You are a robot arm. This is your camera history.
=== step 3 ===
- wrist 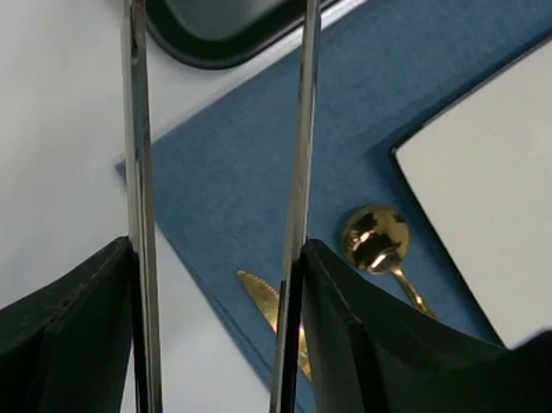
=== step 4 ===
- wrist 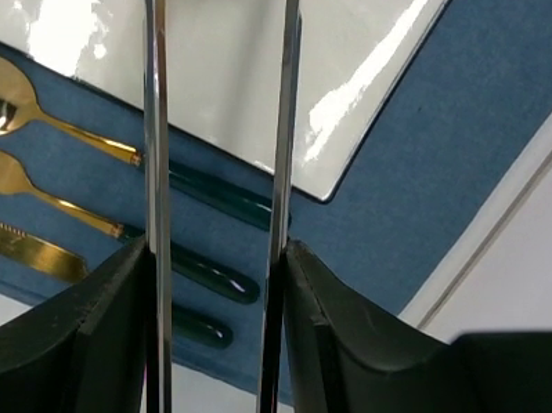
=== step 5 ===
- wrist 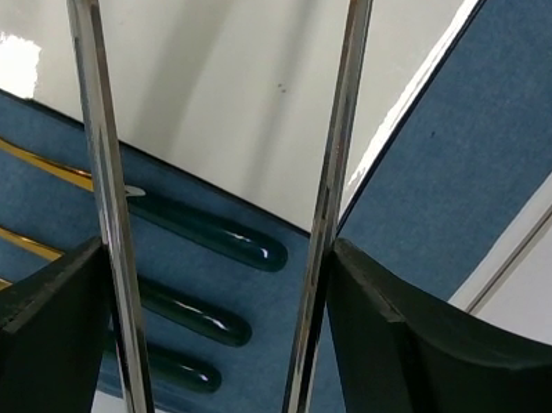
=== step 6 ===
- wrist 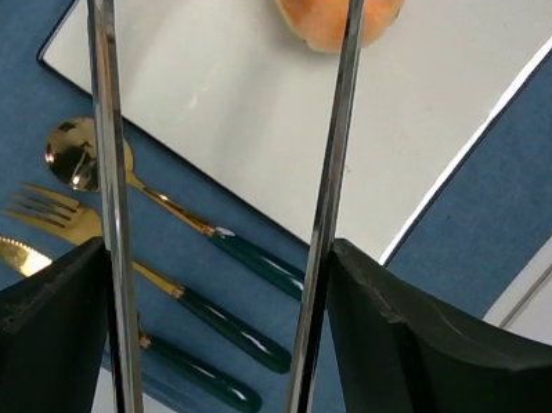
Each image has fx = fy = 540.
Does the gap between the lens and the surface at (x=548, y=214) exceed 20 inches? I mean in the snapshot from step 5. No
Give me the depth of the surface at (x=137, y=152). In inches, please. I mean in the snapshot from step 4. Around 10.4 inches.
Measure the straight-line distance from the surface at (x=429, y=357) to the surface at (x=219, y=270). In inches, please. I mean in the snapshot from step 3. Estimated: 10.2 inches.
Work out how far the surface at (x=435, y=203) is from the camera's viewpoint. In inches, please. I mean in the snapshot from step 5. The surface at (x=435, y=203) sits about 10.0 inches away.
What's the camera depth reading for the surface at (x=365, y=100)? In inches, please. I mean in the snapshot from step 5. Roughly 8.6 inches from the viewpoint.
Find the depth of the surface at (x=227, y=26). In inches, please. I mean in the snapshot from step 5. 7.8 inches from the camera.
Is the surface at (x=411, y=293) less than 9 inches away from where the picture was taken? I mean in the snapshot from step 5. Yes
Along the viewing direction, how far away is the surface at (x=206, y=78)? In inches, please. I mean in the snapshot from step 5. It's about 8.1 inches away.
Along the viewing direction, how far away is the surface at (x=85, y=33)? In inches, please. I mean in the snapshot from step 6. Close to 10.2 inches.
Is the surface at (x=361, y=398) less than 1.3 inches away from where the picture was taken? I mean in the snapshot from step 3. No
